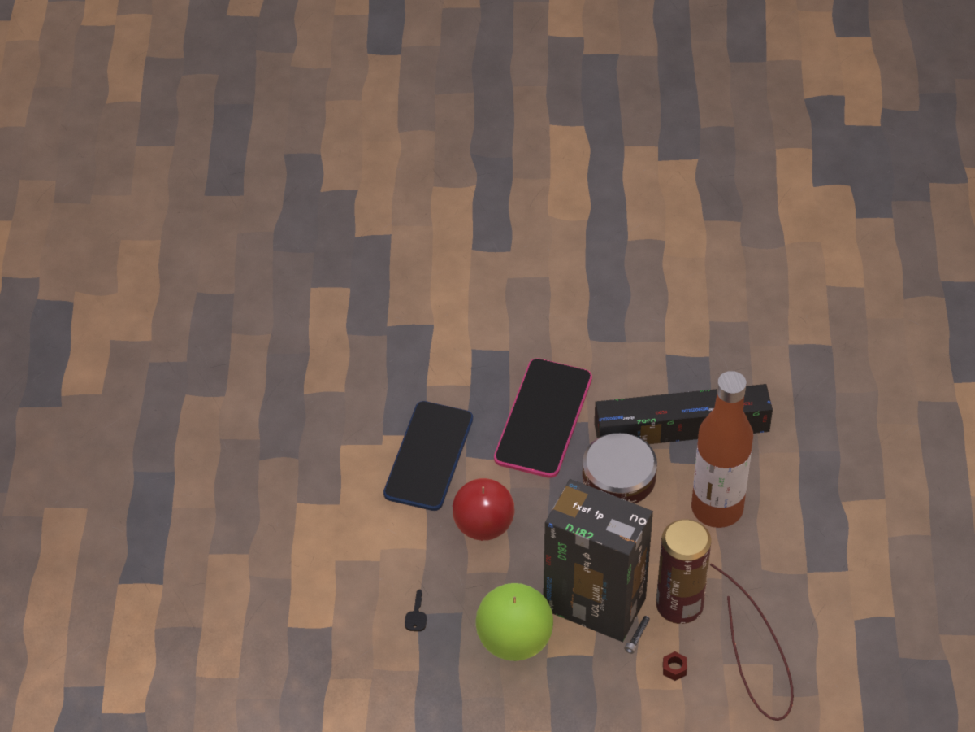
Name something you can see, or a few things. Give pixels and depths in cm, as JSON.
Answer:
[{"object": "can", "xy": [682, 571], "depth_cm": 267.2}]

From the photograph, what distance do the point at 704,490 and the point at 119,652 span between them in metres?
0.672

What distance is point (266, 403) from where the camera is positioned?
295.1cm

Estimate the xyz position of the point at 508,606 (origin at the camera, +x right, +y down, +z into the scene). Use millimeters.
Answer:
(22, 258, 2683)

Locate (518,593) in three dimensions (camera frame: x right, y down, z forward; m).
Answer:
(0.034, 0.245, 2.695)

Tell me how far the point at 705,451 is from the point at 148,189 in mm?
851

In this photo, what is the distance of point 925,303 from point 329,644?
0.854 meters

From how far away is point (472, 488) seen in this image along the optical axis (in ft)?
9.175

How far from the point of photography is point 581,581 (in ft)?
8.824

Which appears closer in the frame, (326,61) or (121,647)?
(121,647)

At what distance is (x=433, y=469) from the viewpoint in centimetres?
288.0

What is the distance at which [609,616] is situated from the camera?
106.98 inches

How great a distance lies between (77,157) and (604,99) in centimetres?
68.3

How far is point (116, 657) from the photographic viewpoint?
2737 mm

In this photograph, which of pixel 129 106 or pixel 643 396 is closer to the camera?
pixel 643 396

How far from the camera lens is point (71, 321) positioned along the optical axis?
3.029m

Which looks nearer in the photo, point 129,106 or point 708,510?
point 708,510

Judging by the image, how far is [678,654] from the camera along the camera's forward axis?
2719 mm
